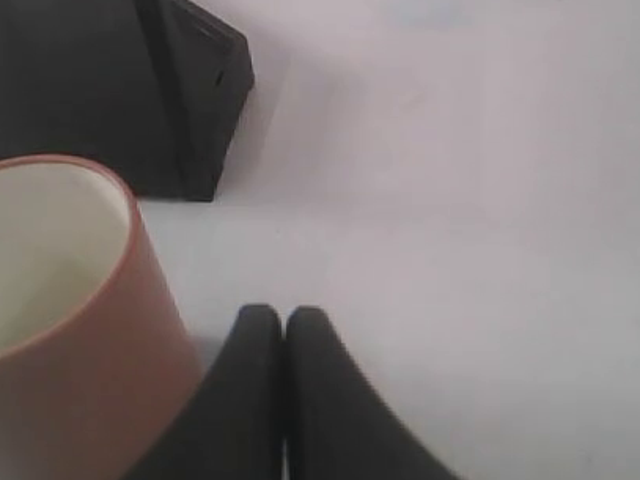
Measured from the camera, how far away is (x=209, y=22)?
1.419ft

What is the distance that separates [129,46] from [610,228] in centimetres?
28.7

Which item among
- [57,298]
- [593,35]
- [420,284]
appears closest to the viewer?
[57,298]

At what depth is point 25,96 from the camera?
0.424 metres

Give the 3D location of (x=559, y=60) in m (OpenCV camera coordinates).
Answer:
(0.129, -0.097, 0.423)

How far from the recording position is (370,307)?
315mm

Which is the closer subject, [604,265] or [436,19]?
[604,265]

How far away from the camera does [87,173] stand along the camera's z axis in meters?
0.247

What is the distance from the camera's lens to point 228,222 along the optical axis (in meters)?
0.355

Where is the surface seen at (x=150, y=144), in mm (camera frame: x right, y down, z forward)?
(-84, -47, 379)

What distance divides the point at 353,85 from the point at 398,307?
0.156 meters

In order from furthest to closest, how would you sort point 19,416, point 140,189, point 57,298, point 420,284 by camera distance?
point 140,189 → point 420,284 → point 57,298 → point 19,416

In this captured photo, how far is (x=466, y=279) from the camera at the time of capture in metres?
0.322

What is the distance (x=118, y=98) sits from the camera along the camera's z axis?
1.362 ft

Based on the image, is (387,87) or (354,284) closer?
(354,284)

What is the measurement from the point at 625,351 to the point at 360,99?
18.7 cm

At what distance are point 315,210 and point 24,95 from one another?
0.191 metres

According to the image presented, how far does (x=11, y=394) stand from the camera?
0.204m

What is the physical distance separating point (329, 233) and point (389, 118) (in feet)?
0.283

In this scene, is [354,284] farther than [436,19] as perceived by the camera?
No

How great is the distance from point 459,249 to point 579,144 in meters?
0.090

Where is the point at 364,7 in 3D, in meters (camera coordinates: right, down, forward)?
(0.028, -0.147, 0.482)

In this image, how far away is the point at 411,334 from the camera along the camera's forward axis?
0.305 metres
